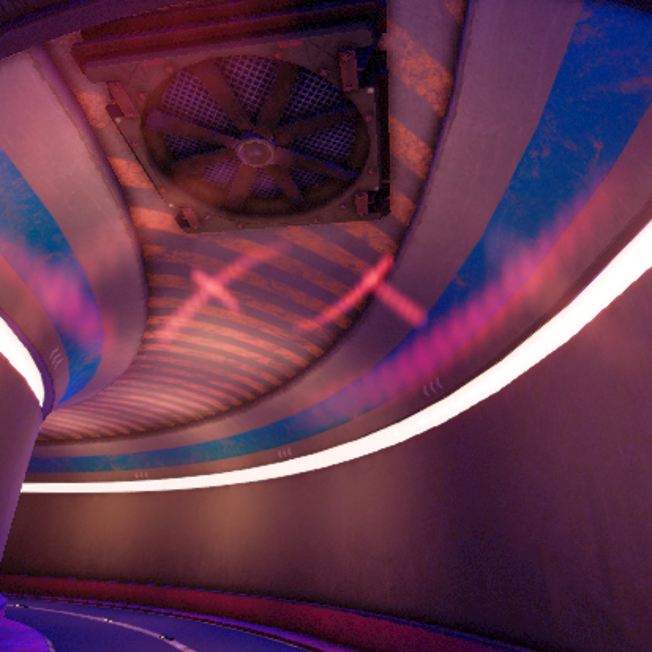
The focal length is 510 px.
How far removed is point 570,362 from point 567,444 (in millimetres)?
1851

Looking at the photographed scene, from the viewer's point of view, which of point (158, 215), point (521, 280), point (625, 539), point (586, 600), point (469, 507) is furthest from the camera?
point (469, 507)

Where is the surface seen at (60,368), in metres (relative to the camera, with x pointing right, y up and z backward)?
(-9.80, -1.52, -18.08)

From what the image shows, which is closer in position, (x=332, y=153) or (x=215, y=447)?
(x=332, y=153)

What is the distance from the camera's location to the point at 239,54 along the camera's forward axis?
28.5 feet

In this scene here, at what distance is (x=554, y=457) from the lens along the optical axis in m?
12.5

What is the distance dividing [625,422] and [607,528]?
2251 millimetres

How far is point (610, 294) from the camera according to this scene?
10991 mm

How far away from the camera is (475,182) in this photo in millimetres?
11445

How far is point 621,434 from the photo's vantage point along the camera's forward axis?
10.2m

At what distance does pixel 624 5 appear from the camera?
7227 mm

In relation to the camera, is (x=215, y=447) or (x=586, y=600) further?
(x=215, y=447)

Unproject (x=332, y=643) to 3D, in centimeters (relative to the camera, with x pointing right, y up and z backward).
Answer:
(16, -1341, -2254)

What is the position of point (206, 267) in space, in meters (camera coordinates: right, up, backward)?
(-4.26, 2.10, -17.36)

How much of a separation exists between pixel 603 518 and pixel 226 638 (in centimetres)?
1881

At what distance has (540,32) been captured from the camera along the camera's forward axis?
8.09 meters

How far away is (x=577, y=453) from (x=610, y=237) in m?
4.82

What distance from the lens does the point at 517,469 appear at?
562 inches

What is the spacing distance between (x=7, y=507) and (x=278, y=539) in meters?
16.8

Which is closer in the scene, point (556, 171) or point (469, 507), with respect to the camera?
point (556, 171)

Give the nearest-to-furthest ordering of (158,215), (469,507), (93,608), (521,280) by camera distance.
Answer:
(521,280)
(158,215)
(469,507)
(93,608)

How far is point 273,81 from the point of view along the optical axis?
370 inches

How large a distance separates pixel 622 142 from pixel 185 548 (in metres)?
36.2
